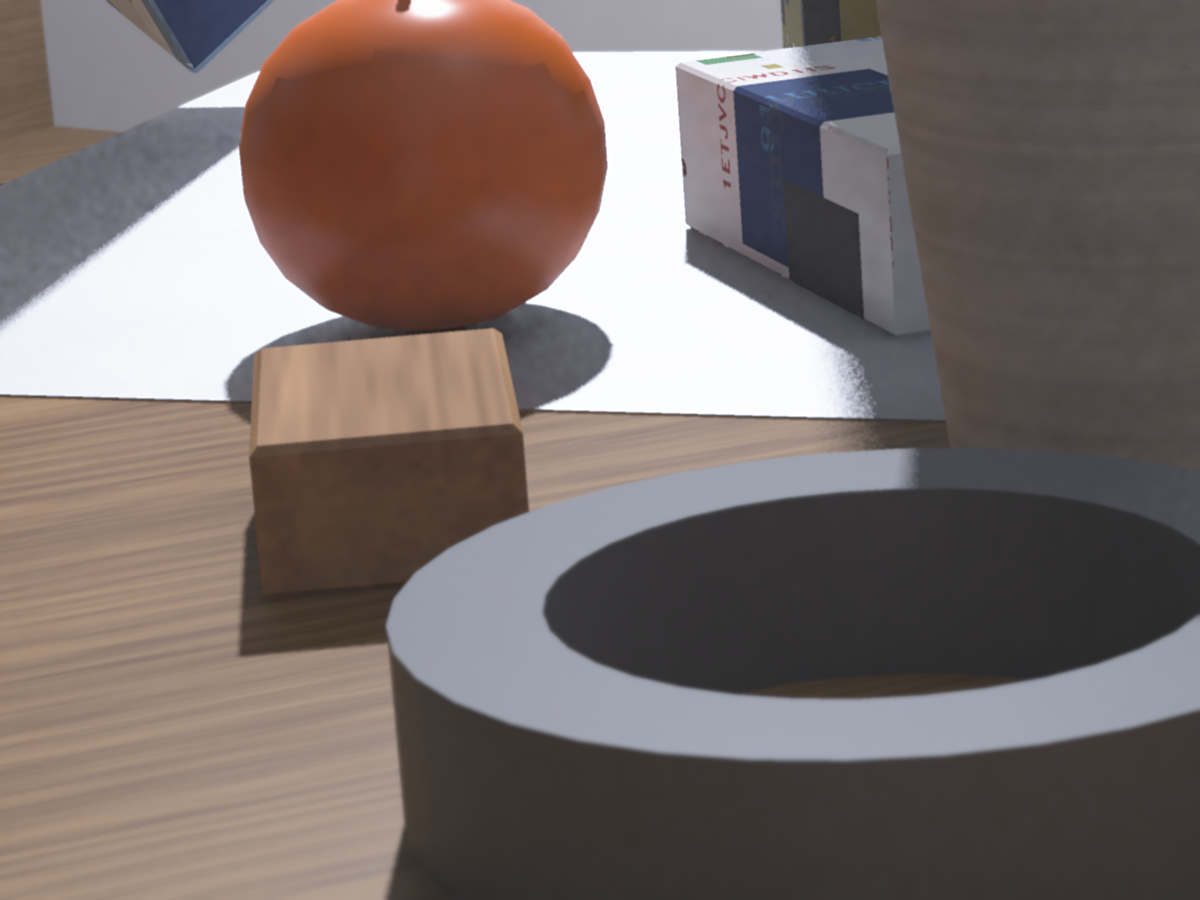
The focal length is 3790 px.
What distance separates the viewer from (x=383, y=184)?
0.63 meters

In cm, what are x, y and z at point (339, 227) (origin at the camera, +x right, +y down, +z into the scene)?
(-4.3, -3.7, 63.1)

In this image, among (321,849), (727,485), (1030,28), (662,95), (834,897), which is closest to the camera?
(834,897)

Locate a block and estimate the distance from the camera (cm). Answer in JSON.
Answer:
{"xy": [380, 457], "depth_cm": 51.3}

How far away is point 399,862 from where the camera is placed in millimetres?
422

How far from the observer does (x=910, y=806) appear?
1.233 ft

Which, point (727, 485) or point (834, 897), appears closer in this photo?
point (834, 897)

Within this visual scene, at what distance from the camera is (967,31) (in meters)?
0.51

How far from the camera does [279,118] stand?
636 millimetres

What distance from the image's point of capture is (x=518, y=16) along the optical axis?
0.64 meters

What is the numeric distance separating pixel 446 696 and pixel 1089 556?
93mm

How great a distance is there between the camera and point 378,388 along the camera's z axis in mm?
537

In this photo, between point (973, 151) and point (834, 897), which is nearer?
point (834, 897)

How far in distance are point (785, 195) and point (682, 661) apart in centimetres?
22.0

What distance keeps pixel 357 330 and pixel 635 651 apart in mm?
216

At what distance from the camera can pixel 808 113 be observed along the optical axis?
0.66m

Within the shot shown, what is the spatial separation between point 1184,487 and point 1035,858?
0.294ft

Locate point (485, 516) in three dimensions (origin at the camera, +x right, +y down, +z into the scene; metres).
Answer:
(-0.016, 0.009, 0.516)
